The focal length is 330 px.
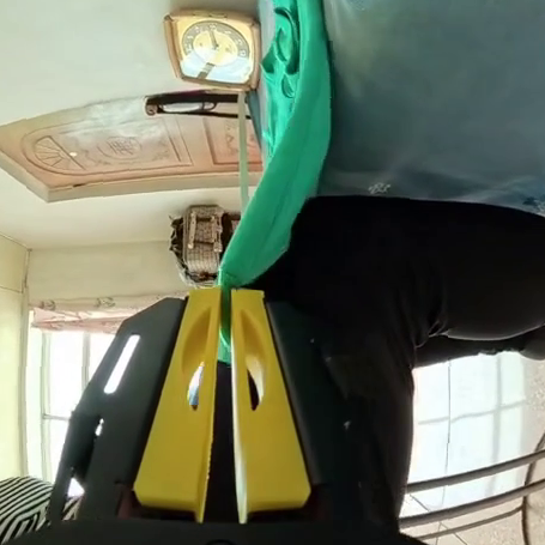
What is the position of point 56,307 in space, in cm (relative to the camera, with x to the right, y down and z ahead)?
(-275.0, 41.4, 368.2)

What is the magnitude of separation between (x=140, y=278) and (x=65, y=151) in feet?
6.453

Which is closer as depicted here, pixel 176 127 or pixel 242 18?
pixel 242 18

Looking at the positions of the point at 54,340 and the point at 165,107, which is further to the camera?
the point at 54,340

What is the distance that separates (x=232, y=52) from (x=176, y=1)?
0.348 m

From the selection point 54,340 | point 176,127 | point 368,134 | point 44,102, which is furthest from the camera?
point 54,340

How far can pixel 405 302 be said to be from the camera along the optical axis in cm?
28.1

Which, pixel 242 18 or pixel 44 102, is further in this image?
pixel 44 102

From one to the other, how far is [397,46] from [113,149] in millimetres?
2607

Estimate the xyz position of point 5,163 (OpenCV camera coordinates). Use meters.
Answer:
(-2.164, -0.968, 2.123)

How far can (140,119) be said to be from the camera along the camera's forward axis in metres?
2.021

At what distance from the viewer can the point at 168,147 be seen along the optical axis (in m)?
2.412

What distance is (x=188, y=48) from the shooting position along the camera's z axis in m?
1.348

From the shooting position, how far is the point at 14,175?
226.9cm

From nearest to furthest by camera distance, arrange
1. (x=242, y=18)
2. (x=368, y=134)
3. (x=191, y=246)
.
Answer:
(x=368, y=134) → (x=242, y=18) → (x=191, y=246)

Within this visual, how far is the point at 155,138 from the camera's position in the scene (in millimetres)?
2259

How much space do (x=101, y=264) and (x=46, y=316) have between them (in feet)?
3.414

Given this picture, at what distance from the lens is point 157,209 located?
320.9 cm

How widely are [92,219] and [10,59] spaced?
2.285m

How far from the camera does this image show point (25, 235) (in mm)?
3470

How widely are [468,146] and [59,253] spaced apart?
471.8 centimetres

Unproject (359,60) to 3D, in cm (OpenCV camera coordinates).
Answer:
(7.4, -16.8, 23.7)

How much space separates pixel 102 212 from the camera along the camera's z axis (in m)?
3.159
